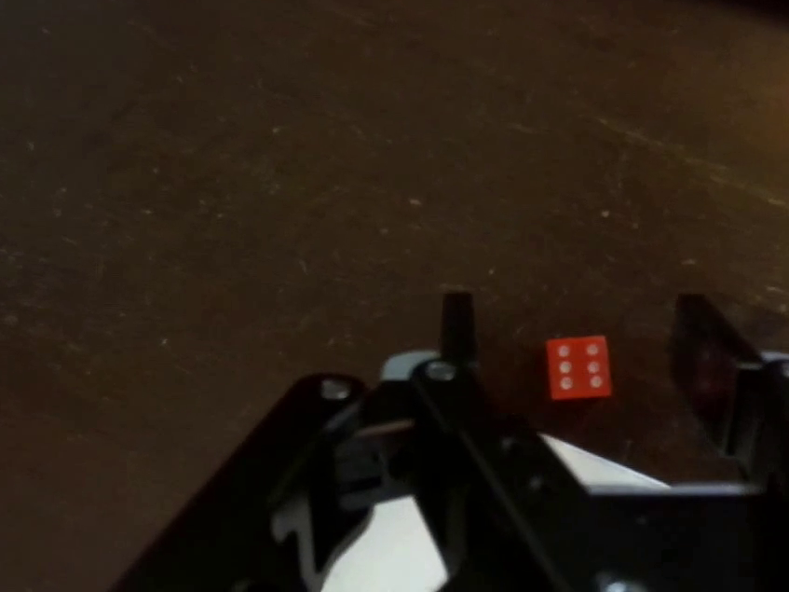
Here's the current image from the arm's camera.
Estimate the distance between the camera and the dice. Use cm. Round it. Spell it out.
seventeen centimetres
Let me know whether the dice exceeds 3 centimetres in width.
no
